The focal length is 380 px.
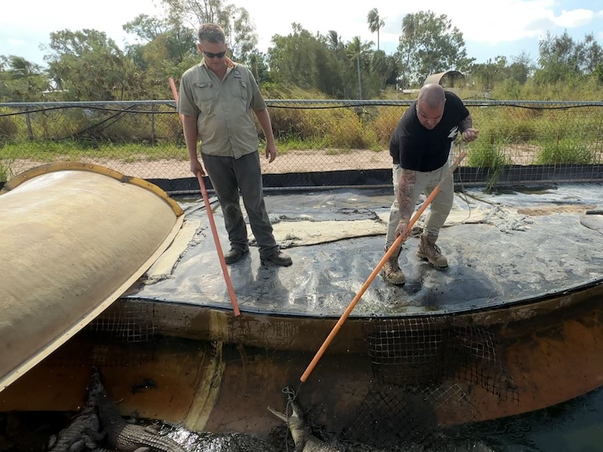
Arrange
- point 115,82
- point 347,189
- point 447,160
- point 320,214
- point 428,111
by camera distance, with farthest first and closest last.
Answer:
point 115,82 > point 347,189 > point 320,214 > point 447,160 > point 428,111

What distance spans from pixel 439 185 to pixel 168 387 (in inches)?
99.2

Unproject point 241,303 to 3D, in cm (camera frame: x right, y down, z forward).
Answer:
(-44, 57, 275)

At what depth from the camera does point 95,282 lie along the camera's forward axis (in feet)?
8.72

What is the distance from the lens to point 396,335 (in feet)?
8.35

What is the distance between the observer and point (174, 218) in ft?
13.5

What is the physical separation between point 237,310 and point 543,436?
228cm

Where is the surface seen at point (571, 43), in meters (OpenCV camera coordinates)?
(21.31, -14.37, 29.33)

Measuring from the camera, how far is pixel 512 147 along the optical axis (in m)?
6.47

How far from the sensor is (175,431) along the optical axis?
2.63m

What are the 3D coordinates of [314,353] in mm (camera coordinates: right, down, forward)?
(91, 914, 2698)

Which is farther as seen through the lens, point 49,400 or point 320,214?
point 320,214

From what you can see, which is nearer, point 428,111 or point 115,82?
point 428,111

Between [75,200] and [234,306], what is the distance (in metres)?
1.68

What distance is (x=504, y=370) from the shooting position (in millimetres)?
2759

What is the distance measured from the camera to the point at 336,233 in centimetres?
388

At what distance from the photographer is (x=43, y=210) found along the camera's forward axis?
113 inches

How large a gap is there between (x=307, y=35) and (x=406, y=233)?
18.0m

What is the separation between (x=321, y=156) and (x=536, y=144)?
16.3ft

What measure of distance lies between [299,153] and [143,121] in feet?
15.0

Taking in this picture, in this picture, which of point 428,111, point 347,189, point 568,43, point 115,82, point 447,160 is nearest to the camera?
point 428,111

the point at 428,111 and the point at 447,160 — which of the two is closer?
the point at 428,111

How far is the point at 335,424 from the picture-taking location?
258 centimetres
